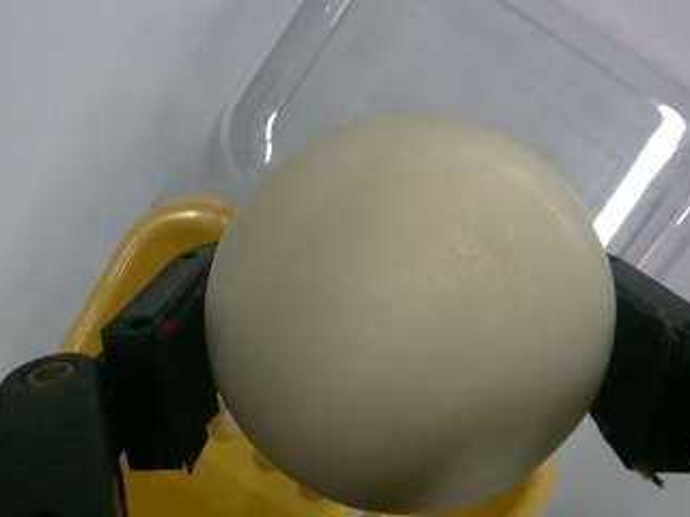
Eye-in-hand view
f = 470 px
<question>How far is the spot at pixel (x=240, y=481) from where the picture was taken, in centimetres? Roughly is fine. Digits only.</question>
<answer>16</answer>
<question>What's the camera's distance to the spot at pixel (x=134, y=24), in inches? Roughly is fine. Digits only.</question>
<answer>6</answer>
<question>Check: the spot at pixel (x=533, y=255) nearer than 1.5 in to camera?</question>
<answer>No</answer>
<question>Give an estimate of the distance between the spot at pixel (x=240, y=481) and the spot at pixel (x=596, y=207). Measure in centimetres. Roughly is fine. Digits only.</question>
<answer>15</answer>
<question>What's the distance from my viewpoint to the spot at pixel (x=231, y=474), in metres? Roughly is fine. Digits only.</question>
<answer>0.16</answer>
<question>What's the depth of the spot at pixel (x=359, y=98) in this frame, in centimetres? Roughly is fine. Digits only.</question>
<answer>15</answer>
